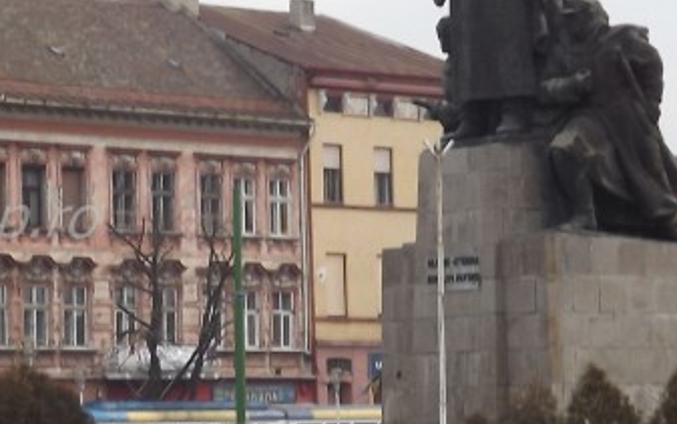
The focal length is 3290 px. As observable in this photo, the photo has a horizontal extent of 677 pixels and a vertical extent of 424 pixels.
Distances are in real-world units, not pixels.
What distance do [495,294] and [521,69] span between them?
303 cm

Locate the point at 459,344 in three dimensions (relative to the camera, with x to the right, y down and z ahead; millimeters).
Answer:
(1442, 1587, 39389)

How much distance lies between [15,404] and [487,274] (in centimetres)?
678

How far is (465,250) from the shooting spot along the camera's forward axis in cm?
3969

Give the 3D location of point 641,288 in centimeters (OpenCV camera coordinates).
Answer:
(363, 91, 3931)

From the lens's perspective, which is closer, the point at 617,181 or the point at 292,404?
the point at 617,181

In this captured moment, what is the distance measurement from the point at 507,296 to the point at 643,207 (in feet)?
7.42

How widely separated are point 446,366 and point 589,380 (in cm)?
404

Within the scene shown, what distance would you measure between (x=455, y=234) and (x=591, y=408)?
5155mm

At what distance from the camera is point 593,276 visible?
38.7 meters

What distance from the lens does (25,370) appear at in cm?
4237

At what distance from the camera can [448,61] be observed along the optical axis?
135 feet

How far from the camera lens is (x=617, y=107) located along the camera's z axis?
39.7 meters

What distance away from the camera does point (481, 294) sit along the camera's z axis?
39.0 m

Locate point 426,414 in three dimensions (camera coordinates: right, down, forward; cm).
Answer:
(108, 248, 4026)

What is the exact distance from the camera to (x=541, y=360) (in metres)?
38.4

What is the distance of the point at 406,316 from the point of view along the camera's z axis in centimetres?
4058

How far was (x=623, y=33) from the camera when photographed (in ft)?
131

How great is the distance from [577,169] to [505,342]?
2.25 meters
